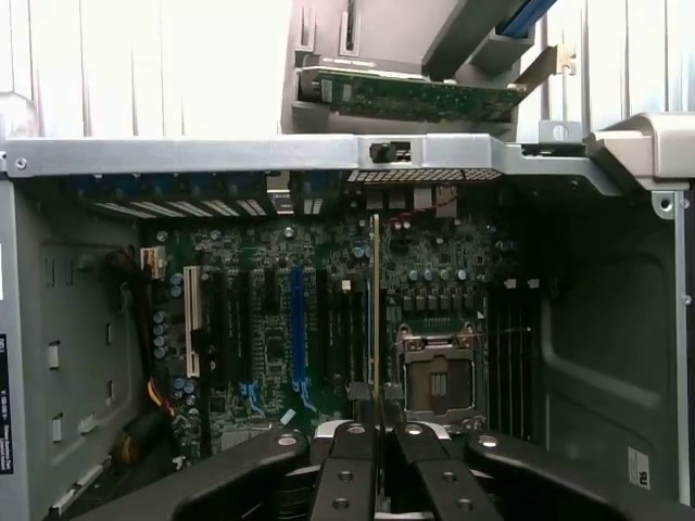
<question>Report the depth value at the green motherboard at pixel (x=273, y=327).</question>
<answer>34.7 cm.</answer>
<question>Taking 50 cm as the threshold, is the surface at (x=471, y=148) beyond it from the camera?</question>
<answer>No.</answer>
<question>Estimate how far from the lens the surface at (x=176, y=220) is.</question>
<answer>34.0 cm.</answer>
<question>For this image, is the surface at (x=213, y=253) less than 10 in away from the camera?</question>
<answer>No.</answer>
